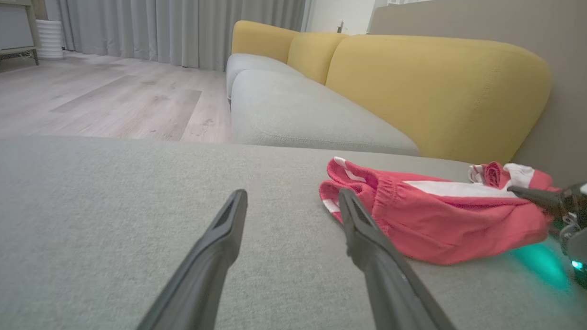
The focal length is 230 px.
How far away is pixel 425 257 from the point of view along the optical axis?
0.213 metres

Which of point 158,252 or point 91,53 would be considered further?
point 91,53

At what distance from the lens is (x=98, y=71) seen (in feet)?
7.015

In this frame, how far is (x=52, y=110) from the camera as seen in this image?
1.220 m

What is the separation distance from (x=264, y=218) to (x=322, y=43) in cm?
175.6

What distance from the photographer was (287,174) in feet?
1.021

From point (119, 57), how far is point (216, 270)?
12.424ft

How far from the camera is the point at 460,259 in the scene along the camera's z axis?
21.7 cm

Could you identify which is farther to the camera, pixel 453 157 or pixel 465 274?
pixel 453 157

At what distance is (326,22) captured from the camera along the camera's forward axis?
2.476 m

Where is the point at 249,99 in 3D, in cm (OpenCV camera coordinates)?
(-15.6, -23.6, 84.5)

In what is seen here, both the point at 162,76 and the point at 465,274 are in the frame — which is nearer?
the point at 465,274

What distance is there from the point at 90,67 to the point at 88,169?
2.779 meters

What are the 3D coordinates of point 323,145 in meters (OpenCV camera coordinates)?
(0.080, -0.050, 0.618)

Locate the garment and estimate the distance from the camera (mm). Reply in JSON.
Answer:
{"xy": [444, 220], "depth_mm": 210}

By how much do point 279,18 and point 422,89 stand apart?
9.898ft

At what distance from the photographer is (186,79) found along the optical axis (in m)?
2.476

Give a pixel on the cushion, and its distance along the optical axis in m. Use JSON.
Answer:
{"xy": [539, 262], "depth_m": 0.233}

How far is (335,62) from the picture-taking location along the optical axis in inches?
59.59
